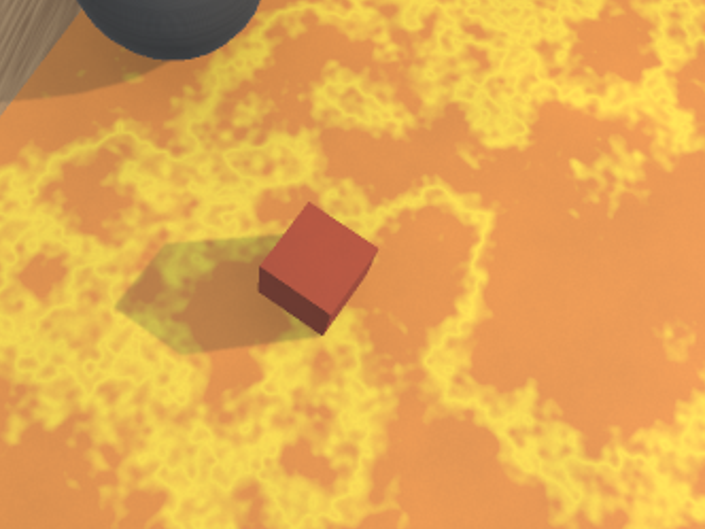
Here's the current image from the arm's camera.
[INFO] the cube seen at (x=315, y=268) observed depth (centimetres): 20.4
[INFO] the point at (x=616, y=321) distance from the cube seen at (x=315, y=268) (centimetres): 9.2
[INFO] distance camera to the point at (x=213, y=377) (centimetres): 21.4
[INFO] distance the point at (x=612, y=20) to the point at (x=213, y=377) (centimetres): 17.3
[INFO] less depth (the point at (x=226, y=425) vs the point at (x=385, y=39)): point at (x=226, y=425)
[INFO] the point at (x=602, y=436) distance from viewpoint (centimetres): 22.3
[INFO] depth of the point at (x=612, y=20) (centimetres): 26.9
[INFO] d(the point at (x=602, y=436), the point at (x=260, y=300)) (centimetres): 10.2
